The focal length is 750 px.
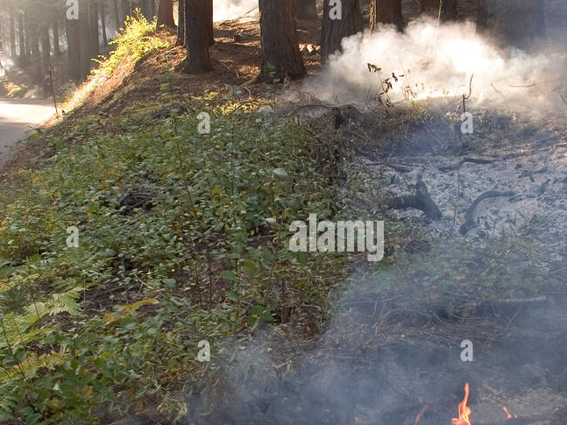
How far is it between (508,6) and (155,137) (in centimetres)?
626

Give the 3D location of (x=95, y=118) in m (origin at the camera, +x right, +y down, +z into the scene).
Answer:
(-3.81, -1.89, 15.88)

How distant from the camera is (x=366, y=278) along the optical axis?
20.9 feet

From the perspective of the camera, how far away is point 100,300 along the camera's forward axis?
7.15m

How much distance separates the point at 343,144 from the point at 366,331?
4.69 meters

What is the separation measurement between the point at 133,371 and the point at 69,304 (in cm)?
75

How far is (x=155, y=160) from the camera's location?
34.2 ft

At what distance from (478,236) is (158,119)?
7.55 m

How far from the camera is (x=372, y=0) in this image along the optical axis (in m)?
15.8

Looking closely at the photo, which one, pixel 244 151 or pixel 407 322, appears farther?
pixel 244 151

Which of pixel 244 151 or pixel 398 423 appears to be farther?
pixel 244 151

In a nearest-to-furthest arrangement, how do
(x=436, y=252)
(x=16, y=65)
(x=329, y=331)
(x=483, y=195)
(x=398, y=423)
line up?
1. (x=398, y=423)
2. (x=329, y=331)
3. (x=436, y=252)
4. (x=483, y=195)
5. (x=16, y=65)

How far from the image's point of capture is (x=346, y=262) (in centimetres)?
680

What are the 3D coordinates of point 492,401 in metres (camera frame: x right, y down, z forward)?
(1.39, 1.26, 4.82)

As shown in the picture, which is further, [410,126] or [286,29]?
[286,29]

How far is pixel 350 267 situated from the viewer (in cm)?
667

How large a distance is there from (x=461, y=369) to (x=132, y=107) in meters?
11.3

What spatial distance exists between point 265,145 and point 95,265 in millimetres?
3190

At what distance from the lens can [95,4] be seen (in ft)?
156

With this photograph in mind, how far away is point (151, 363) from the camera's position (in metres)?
5.32

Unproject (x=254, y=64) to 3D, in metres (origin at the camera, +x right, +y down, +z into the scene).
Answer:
(-0.62, -3.27, 17.15)

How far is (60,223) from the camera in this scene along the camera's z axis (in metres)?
9.00

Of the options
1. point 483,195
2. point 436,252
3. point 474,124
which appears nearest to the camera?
point 436,252
